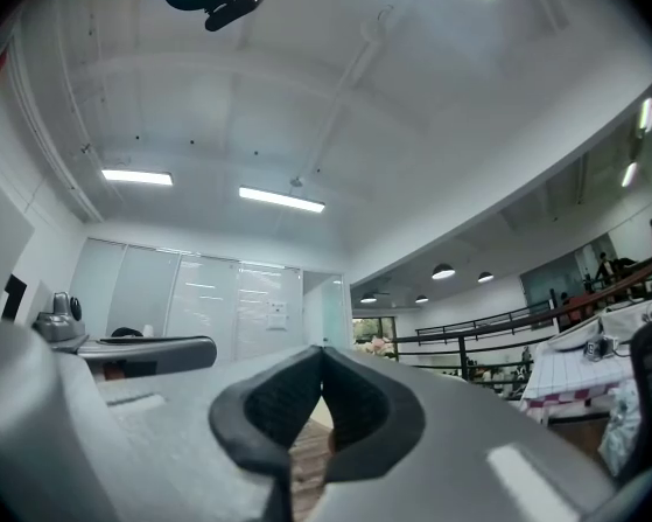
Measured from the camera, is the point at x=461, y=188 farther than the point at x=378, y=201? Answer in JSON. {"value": false}
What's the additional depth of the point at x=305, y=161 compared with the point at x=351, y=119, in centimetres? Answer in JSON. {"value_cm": 60}
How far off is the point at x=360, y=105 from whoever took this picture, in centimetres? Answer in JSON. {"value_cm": 192}
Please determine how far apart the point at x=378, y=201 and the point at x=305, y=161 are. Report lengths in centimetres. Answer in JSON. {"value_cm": 160}
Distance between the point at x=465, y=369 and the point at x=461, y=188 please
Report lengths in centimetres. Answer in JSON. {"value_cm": 214}
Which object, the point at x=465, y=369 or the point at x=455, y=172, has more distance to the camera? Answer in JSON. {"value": "point at x=455, y=172"}
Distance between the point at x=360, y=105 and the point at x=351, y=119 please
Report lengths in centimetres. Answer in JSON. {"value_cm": 24}
